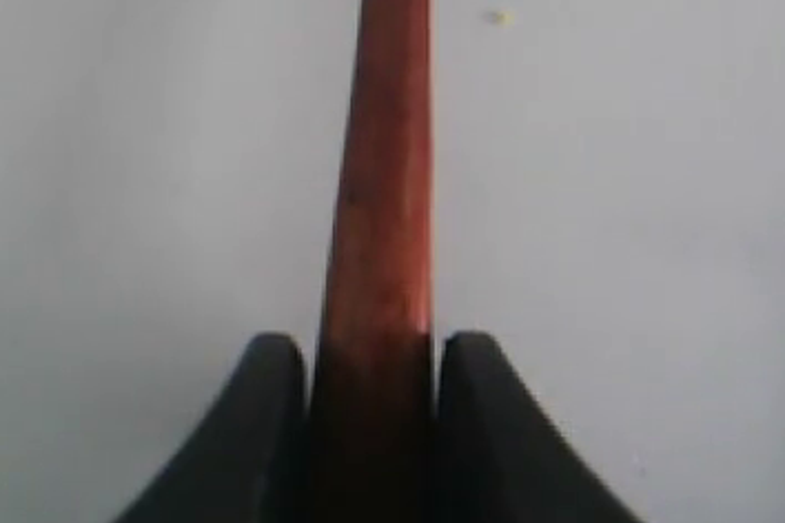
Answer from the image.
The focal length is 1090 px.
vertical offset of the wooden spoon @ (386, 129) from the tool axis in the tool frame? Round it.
up by 3 cm
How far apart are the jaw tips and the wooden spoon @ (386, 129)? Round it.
3 cm
